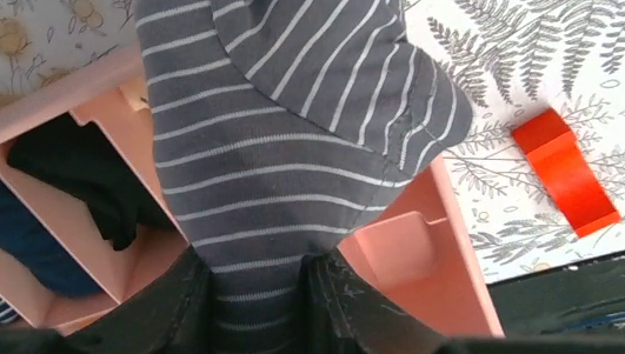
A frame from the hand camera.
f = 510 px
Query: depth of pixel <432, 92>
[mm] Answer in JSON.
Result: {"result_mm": 133}
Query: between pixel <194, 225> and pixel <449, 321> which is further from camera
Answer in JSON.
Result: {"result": "pixel <449, 321>"}
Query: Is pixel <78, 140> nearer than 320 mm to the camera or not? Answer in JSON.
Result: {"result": true}
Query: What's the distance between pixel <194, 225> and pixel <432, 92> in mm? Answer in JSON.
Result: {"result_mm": 69}
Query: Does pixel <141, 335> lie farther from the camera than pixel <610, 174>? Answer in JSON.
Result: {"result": false}
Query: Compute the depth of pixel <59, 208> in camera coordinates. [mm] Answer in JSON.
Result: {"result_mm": 249}
